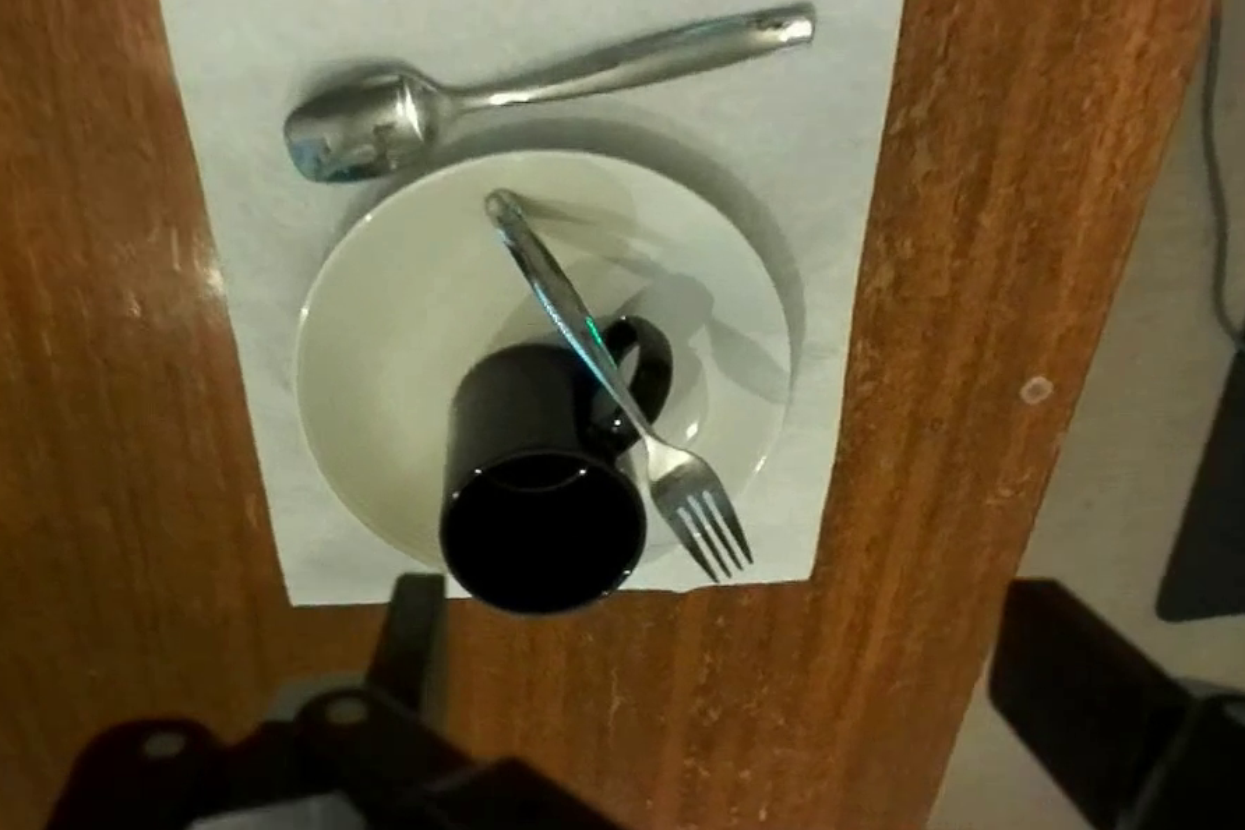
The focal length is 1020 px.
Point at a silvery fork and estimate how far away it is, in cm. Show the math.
Location: (687, 488)
Opposite edges: (487, 197), (739, 569)
Span in pixels = √((739 − 487)² + (569 − 197)²) = 449 px
Physical span ≈ 17.9 cm
Distance = focal length × physical span / span in pixels = 1020 × 17.9 / 449 = 40.7 cm
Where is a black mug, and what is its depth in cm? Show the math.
Location: (545, 509)
Opposite edges: (542, 343), (542, 613)
Span in pixels = 613 − 343 = 270 px
Physical span ≈ 12.0 cm
Distance = focal length × physical span / span in pixels = 1020 × 12.0 / 270 = 45.3 cm
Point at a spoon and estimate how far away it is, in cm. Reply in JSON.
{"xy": [364, 130], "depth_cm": 39.1}
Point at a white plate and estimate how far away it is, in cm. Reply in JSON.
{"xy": [420, 300], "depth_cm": 44.5}
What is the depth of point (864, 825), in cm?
67.5
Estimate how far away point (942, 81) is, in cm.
40.9
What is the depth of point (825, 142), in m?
0.419
